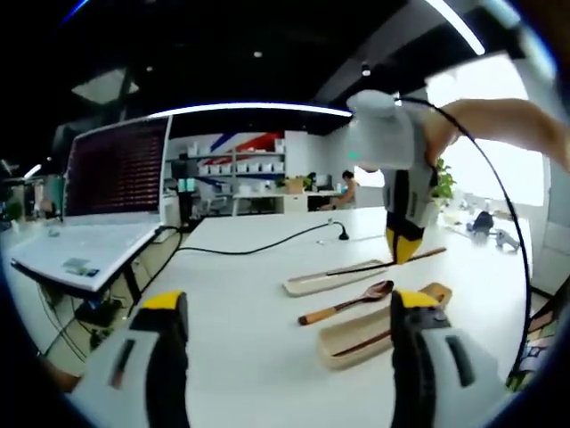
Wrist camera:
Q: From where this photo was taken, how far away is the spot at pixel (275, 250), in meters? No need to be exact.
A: About 0.53 meters from the camera.
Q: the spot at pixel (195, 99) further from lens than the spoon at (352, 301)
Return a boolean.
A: true
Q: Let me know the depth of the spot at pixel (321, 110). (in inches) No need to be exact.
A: 143 inches, roughly.
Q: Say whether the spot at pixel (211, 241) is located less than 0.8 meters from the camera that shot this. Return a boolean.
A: true
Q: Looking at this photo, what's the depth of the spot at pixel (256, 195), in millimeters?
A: Close to 3042 millimeters.
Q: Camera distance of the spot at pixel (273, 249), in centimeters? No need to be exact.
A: That's 53 centimeters.
